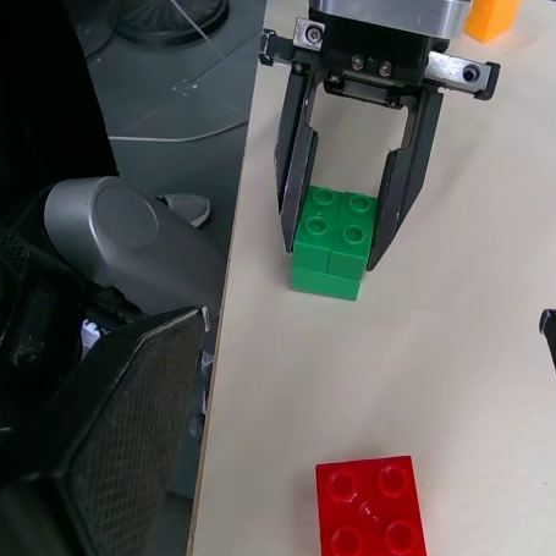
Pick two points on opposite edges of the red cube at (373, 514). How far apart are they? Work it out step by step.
True size: about 3.1 cm
Endpoints: (319, 520), (420, 510)
Apparent size = sqrt((420 - 319)^2 + (520 - 510)^2) = 101 px
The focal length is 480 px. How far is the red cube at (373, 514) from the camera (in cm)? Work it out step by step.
Depth = focal length * true size / apparent size = 480 * 3.1 / 101 = 14.7 cm
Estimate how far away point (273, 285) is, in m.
0.25
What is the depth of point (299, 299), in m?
0.24
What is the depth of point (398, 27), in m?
0.16
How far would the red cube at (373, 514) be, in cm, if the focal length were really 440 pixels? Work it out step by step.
Depth = focal length * true size / apparent size = 440 * 3.1 / 101 = 13.5 cm
